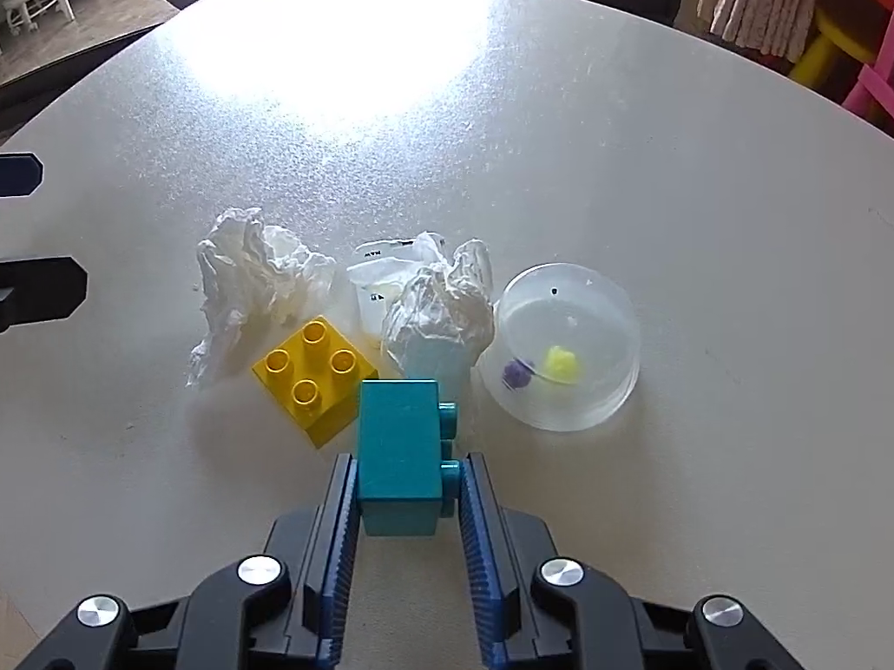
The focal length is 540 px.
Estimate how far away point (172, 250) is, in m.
0.237
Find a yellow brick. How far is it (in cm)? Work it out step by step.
Position in the image: (316, 376)
Edges: (284, 410), (355, 347)
Apparent size = sqrt((355 - 284)^2 + (410 - 347)^2) = 95 px
True size: about 3.1 cm
Distance from the camera = focal length * true size / apparent size = 540 * 3.1 / 95 = 17.6 cm
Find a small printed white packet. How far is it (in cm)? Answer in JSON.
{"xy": [375, 285], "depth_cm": 20.6}
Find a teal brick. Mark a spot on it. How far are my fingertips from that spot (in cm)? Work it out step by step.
Where the fingertips would meet: at (409, 488), depth: about 12.9 cm
Teal brick: at (403, 449), depth: about 12.0 cm
Forward = object depth - fingertip depth = 12.0 - 12.9 = -0.9 cm
Right of the fingertips: about -0.2 cm
Down from the fingertips: about -1.2 cm
Straight-line distance = sqrt(forward^2 + right^2 + down^2) = sqrt((-0.9)^2 + (-0.2)^2 + (-1.2)^2) = 1.5 cm
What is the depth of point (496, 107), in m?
0.278
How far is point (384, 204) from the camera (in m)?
0.241
